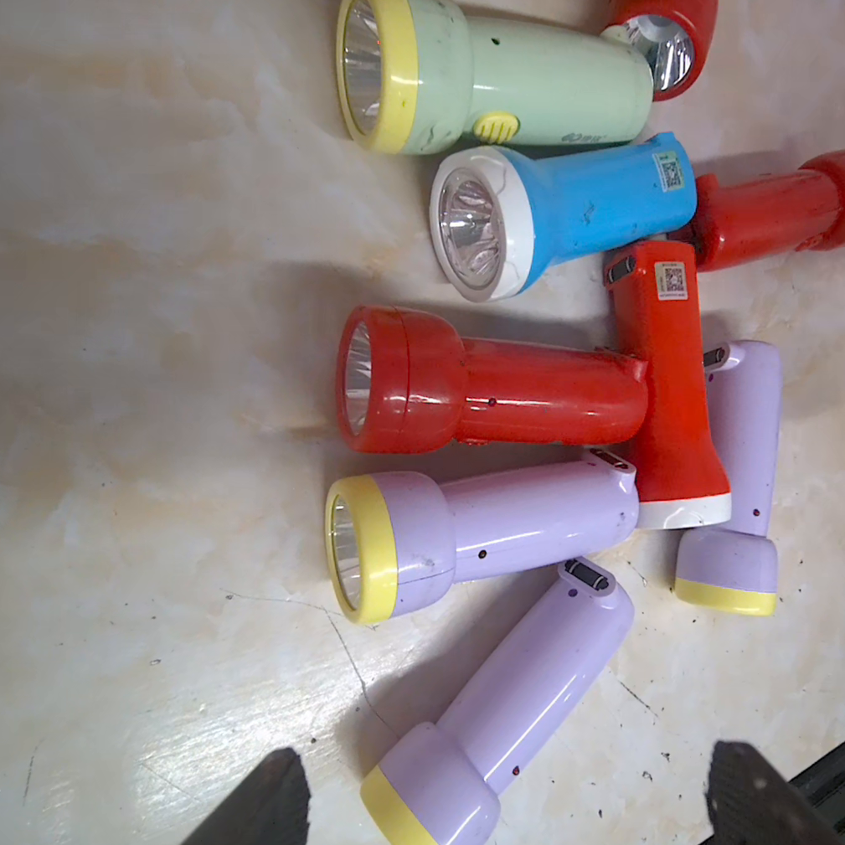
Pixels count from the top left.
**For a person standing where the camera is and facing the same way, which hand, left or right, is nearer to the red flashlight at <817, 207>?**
right

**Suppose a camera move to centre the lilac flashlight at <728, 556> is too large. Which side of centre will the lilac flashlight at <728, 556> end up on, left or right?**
left

